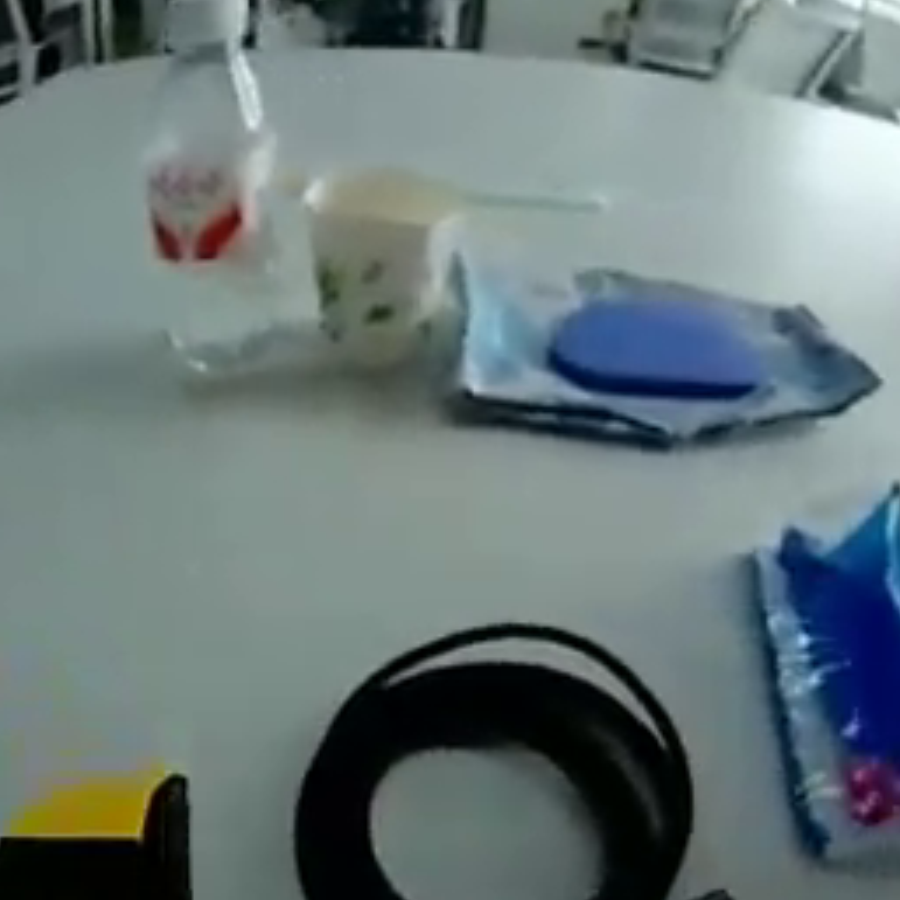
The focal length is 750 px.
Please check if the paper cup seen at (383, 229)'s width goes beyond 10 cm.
Nope.
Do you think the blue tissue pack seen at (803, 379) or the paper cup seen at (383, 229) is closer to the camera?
The paper cup.
